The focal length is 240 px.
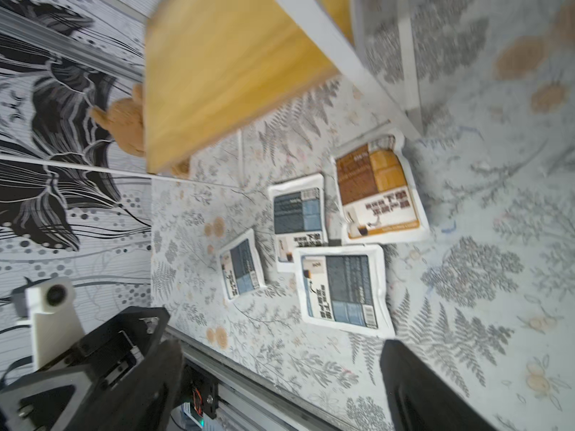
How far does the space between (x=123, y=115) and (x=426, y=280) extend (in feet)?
2.067

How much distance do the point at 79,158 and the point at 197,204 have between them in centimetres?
40.5

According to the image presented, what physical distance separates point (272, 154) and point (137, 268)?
62.3 cm

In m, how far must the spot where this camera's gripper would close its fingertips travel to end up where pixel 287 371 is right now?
0.315

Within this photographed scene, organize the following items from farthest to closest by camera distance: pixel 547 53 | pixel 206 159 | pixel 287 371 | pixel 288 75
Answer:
pixel 206 159 → pixel 287 371 → pixel 547 53 → pixel 288 75

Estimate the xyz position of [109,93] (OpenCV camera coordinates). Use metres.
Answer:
(-0.538, -0.344, 0.715)

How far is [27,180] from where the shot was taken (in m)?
0.569

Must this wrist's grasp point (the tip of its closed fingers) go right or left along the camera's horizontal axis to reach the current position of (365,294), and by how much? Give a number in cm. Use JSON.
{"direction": "right", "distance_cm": 9.0}

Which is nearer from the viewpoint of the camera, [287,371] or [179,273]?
[287,371]

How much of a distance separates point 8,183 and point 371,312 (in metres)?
0.813

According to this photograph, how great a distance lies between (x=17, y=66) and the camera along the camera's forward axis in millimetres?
568

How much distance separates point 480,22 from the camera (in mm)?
224

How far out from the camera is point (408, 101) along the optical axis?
0.859 feet

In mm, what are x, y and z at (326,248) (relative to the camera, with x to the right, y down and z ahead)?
(49, 38, 308)

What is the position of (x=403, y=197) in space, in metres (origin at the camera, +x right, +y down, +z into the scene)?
(0.113, -0.017, 0.238)

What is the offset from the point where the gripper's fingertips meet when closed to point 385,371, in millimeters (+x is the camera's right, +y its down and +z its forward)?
(40, 6, 1)

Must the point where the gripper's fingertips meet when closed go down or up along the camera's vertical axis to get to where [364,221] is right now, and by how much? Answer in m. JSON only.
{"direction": "up", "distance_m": 0.045}

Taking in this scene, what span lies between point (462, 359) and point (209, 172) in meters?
0.484

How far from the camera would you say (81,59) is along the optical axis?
0.656 m

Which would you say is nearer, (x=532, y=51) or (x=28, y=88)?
(x=532, y=51)

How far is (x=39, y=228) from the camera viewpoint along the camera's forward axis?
581 millimetres

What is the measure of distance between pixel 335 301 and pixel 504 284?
162mm

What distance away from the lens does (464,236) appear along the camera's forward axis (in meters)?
0.229

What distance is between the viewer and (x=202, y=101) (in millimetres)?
226

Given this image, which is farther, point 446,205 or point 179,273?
point 179,273

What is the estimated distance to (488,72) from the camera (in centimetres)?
22.0

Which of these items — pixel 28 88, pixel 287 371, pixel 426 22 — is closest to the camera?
pixel 426 22
